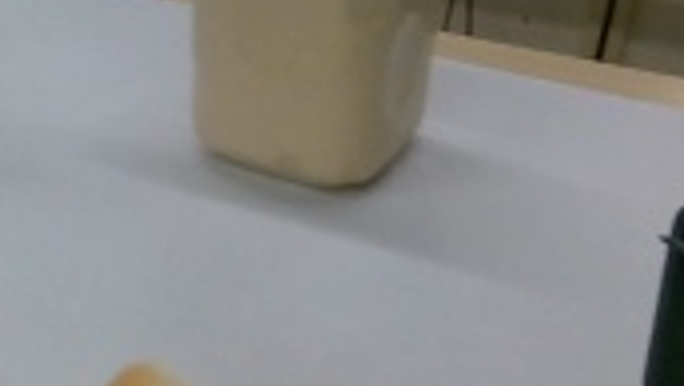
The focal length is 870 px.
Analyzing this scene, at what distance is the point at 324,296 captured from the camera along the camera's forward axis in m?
0.286

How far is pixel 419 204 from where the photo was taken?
0.344 meters

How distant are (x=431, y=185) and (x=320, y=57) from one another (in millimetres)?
76

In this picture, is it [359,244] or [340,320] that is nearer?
[340,320]

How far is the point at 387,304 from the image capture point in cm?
28.6

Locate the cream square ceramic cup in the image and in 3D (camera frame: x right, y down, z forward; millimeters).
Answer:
[320, 45], at (-9, -52, 311)

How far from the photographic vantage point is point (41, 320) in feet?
0.844

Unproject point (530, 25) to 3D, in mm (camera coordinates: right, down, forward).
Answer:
(316, -292, 1607)

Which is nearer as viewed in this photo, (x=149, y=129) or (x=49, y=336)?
(x=49, y=336)

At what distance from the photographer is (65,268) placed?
0.282 m

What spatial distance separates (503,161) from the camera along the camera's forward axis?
383 millimetres

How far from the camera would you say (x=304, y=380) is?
25.0cm

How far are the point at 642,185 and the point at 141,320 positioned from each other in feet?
0.699

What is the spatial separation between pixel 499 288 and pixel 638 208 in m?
0.087

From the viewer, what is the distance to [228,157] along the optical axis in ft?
1.159

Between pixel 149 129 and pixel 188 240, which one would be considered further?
pixel 149 129

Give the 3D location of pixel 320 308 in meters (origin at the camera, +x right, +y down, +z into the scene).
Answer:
(-0.008, 0.036, 0.280)
